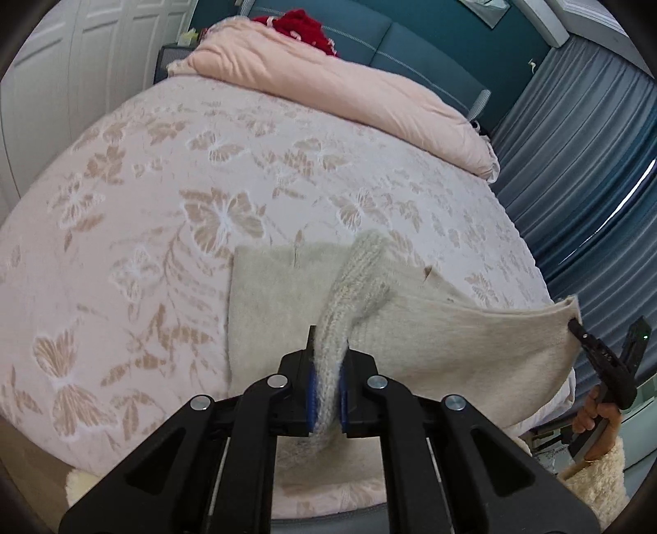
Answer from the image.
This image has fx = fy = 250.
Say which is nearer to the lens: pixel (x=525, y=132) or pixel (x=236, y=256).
pixel (x=236, y=256)
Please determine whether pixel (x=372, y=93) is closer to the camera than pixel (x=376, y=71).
yep
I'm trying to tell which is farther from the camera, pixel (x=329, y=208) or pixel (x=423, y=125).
pixel (x=423, y=125)
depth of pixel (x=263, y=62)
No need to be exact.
64 cm
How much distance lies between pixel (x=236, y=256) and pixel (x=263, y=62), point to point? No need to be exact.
78 cm
